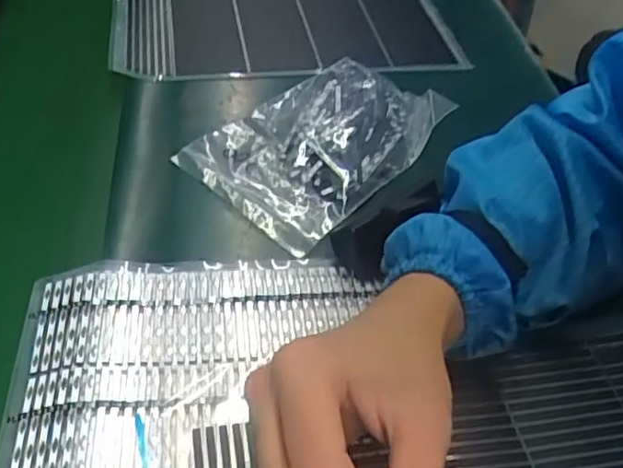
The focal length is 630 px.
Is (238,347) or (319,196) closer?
(238,347)

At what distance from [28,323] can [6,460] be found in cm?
7.8

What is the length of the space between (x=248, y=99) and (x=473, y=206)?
224mm

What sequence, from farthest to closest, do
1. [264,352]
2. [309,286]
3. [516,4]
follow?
1. [516,4]
2. [309,286]
3. [264,352]

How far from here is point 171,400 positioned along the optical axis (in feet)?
1.030

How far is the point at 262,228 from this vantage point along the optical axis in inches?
15.97

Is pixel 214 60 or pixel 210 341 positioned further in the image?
pixel 214 60

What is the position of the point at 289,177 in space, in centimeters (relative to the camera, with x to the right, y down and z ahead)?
(-1.6, -4.0, 43.8)

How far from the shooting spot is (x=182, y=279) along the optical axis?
0.368m

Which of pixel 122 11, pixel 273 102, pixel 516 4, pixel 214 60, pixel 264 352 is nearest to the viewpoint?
pixel 264 352

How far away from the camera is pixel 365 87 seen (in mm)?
501

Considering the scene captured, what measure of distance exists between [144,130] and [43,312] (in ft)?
0.544

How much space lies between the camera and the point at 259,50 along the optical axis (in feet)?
3.073

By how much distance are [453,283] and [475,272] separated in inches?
0.49

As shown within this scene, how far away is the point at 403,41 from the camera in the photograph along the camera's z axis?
0.888 m

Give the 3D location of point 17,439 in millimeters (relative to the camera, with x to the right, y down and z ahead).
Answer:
(-143, 100, 297)

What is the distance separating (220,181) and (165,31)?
0.807ft

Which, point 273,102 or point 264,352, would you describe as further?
point 273,102

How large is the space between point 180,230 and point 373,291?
0.423 feet

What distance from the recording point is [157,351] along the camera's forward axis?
33.3cm

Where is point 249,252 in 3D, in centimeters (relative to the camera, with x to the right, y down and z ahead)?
(-3.9, 1.2, 39.2)

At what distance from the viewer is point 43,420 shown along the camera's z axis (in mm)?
301

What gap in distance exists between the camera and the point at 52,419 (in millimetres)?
300
